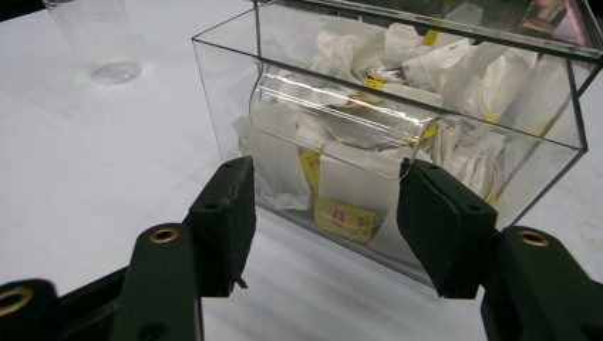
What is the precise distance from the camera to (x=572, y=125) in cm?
10.9

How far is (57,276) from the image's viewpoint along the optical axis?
6.48 inches

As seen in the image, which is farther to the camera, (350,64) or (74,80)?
(74,80)

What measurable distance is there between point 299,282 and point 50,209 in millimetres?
166

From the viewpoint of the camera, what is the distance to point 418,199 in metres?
0.09

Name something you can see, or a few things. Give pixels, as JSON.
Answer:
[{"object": "glass-like tube", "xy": [342, 118]}]

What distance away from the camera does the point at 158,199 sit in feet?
0.67

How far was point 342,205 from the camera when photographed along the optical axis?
158mm

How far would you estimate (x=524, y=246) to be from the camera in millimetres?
64

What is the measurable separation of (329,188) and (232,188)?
80 millimetres

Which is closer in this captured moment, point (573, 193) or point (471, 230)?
point (471, 230)

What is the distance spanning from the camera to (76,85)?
0.988 ft

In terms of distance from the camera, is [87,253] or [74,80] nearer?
[87,253]

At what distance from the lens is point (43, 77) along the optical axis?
31.3cm

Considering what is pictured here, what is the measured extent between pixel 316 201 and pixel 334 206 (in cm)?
1.1

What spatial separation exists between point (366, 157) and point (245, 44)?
9.5 cm

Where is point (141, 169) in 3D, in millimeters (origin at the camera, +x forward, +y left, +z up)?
(222, 115, 0)

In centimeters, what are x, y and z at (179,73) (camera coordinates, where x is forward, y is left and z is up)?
(32.2, 12.6, 10.1)
